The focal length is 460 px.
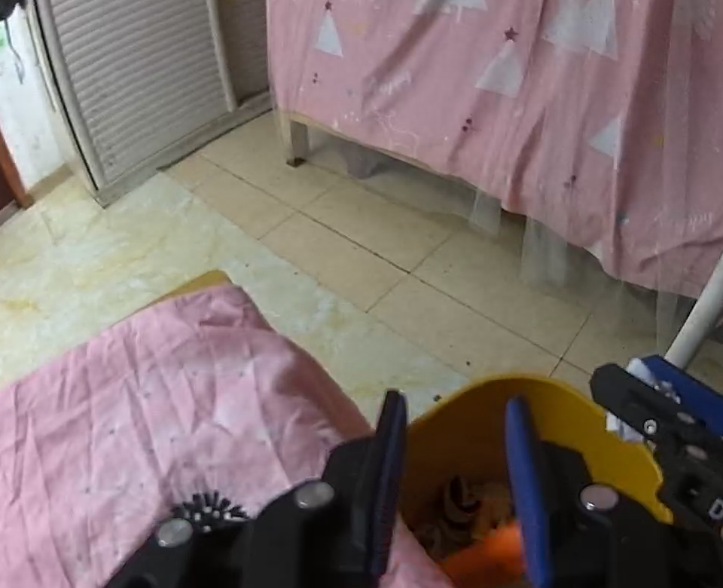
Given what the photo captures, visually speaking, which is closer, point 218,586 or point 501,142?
point 218,586

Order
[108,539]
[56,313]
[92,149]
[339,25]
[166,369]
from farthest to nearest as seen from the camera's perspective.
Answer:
[92,149] → [56,313] → [339,25] → [166,369] → [108,539]

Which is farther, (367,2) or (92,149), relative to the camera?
(92,149)

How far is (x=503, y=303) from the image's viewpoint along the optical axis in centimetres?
124.4

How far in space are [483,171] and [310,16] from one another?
2.485 feet

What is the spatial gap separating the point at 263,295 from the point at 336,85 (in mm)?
687

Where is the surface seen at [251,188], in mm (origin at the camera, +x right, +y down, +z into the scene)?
(-439, -406, 1748)

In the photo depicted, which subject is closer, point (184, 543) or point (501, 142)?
point (184, 543)

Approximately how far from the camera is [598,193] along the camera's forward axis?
0.95 metres

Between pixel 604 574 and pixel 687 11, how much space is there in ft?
3.49

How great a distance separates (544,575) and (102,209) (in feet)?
7.05

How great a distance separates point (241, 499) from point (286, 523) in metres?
0.16

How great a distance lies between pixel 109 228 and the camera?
1707 millimetres

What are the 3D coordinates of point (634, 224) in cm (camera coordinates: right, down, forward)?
(61.8, -16.6, 92.5)

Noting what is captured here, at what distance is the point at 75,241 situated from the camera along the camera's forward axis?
5.522 ft

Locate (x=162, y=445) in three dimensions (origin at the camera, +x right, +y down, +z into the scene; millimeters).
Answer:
(-112, 80, 229)

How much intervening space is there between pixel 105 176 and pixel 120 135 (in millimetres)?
183

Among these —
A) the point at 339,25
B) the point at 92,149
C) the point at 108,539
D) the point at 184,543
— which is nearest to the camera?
the point at 184,543

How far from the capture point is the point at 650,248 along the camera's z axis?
91.4cm

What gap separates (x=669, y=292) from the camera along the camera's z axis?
36.32 inches

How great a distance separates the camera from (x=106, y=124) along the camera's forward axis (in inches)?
64.38

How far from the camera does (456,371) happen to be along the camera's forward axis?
1118mm

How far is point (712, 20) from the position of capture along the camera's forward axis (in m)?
0.64
